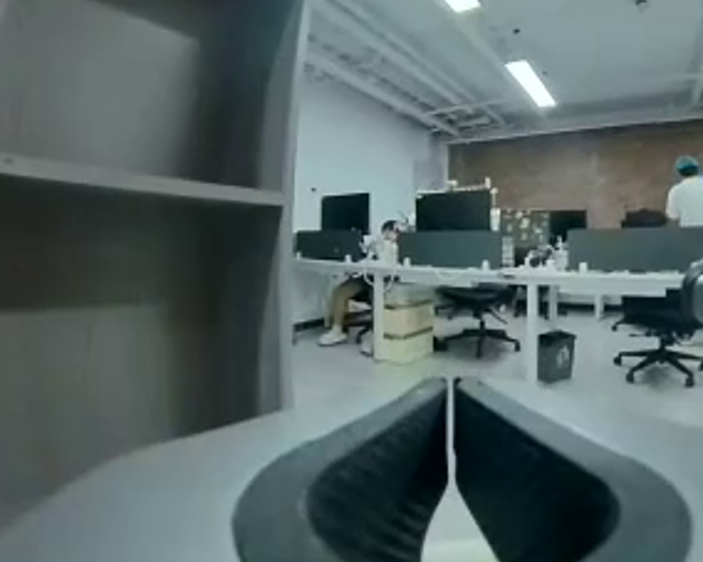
nearer item, the spot at pixel <224, 417> vs the spot at pixel <555, 355>: the spot at pixel <224, 417>
depth reading for the spot at pixel <330, 276>: 4.16 m
lens-to-spot at pixel <491, 323> distance: 3.80 m
the spot at pixel <548, 199> range from camera: 4.36 m
the spot at pixel <686, 134> camera distance: 3.10 m
